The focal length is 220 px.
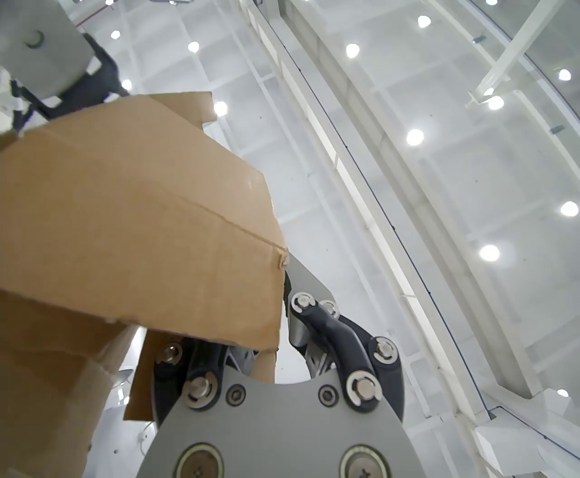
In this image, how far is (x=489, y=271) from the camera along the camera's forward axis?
12.025 ft

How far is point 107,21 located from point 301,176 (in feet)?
22.825

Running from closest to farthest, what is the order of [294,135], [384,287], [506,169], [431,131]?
[506,169] < [431,131] < [384,287] < [294,135]

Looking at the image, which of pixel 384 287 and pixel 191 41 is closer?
pixel 384 287

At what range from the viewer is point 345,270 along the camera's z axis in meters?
4.968

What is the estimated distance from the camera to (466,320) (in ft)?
13.258

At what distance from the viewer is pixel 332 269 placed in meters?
5.005

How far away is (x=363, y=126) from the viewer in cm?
472.8

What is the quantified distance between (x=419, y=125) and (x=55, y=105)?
5.320 meters

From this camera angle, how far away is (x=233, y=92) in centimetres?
565.4

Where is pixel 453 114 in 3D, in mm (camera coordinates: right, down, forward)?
(3107, -2360, 3727)

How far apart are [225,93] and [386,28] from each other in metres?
3.983

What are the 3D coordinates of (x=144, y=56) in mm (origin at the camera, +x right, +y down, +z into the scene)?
(-3723, -5074, 5461)

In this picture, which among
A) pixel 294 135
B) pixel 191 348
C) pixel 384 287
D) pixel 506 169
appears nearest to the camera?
pixel 191 348

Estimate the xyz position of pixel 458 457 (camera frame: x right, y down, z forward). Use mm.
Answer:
(2545, 3084, 2737)

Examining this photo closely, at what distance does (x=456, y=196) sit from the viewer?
149.43 inches

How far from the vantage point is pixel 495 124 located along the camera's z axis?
339.6cm

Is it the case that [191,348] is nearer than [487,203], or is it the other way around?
[191,348]

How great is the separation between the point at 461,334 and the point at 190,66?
29.198 feet

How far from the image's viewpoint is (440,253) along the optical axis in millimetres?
4191

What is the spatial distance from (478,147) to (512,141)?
493 millimetres

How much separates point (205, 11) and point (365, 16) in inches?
179.27
